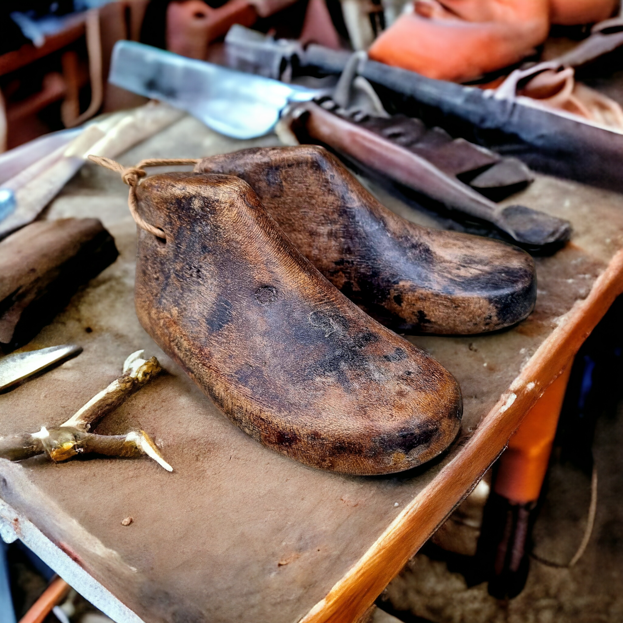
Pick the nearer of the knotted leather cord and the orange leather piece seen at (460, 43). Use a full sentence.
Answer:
Of the knotted leather cord and the orange leather piece seen at (460, 43), the one in front from the camera's view is the knotted leather cord.
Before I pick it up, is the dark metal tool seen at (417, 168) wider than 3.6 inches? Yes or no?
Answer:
no
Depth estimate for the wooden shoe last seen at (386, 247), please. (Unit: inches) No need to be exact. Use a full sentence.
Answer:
The z-distance from the camera to the wooden shoe last seen at (386, 247) is 23 inches.
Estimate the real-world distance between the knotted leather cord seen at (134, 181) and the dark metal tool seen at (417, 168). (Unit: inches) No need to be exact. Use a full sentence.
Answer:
A straight line from the knotted leather cord seen at (134, 181) to the dark metal tool seen at (417, 168) would be 10 inches long.
